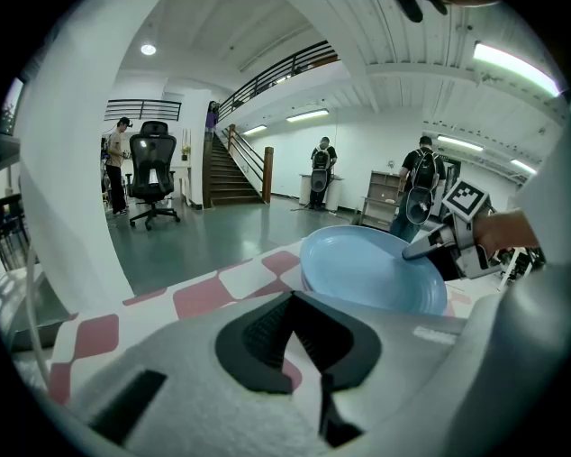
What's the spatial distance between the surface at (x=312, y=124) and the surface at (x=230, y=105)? Straight line: 3.225m.
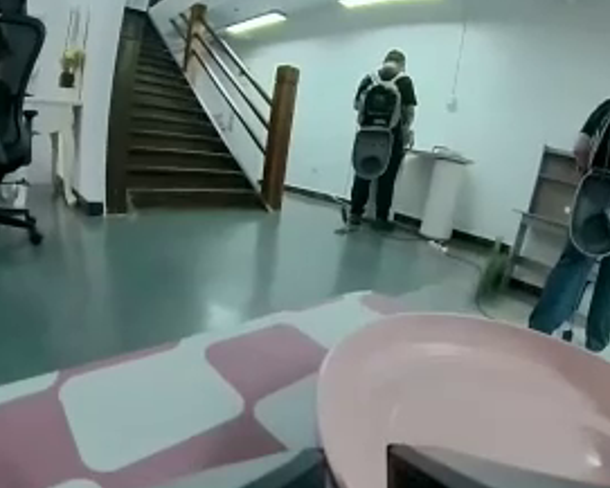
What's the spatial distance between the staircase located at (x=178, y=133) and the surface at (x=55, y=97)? Straight line: 1.217m.
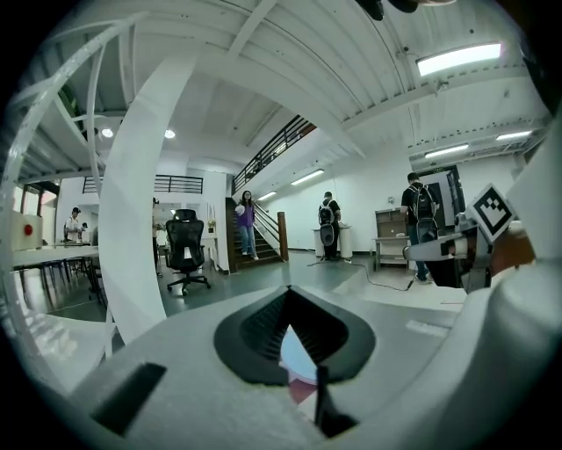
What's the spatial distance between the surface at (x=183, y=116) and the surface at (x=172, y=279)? Straight line: 5.773m.
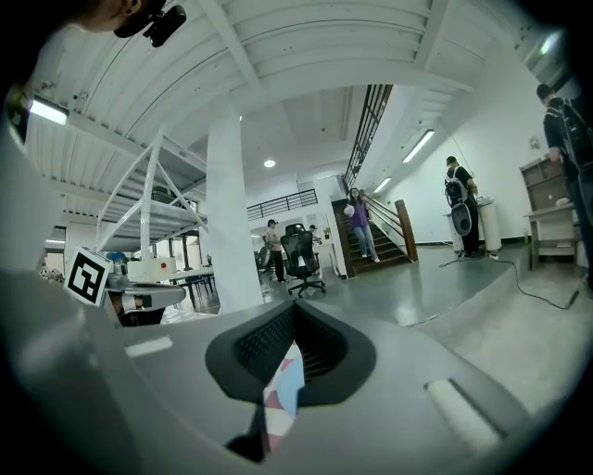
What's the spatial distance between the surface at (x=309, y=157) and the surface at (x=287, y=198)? Straight line: 2.380m.
